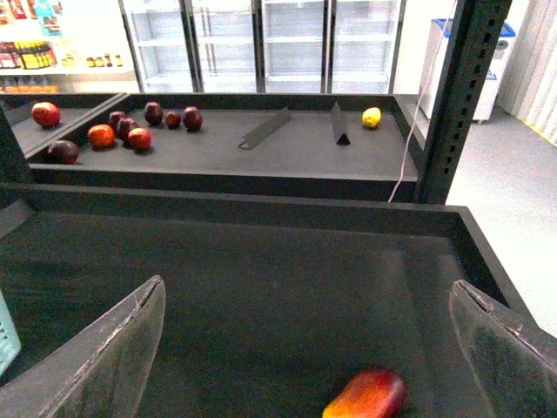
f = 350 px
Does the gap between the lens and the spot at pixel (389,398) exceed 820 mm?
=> No
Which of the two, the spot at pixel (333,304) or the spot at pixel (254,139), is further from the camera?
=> The spot at pixel (254,139)
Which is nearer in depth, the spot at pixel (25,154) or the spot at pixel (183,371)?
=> The spot at pixel (183,371)
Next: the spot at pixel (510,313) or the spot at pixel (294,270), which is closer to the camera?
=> The spot at pixel (510,313)
